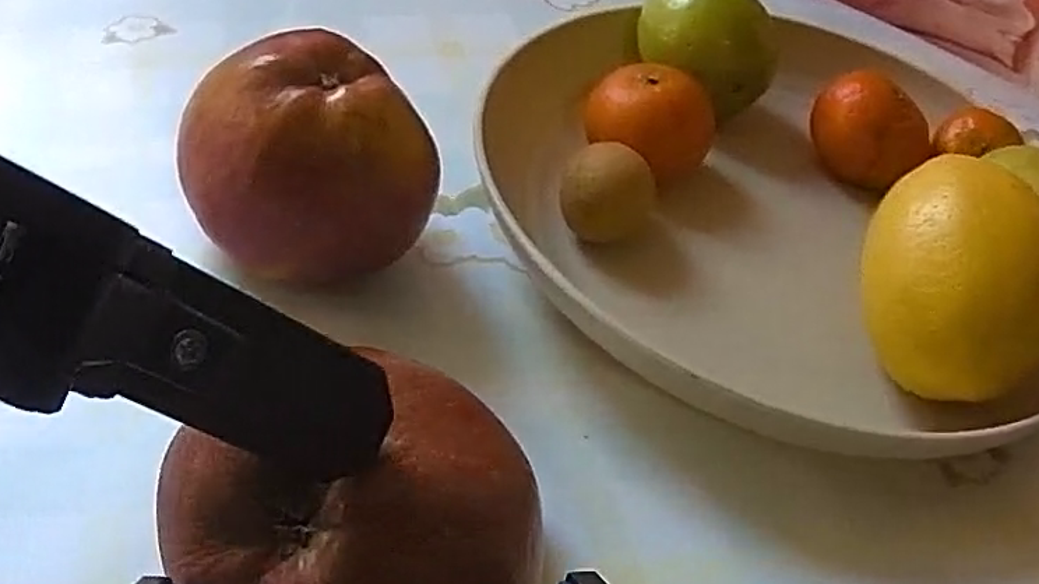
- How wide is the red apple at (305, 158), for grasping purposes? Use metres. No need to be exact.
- Width-wise, the red apple at (305, 158) comes in at 0.06 m.
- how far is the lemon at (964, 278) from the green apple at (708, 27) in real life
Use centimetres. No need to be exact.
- In the real scene, the green apple at (708, 27) and the lemon at (964, 278) are separated by 13 cm, point to point.
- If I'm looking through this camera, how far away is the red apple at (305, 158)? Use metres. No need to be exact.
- Along the camera's viewing axis, the red apple at (305, 158) is 0.24 m out.
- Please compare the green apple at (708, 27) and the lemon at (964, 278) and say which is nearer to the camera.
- Between the green apple at (708, 27) and the lemon at (964, 278), the lens is nearest to the lemon.
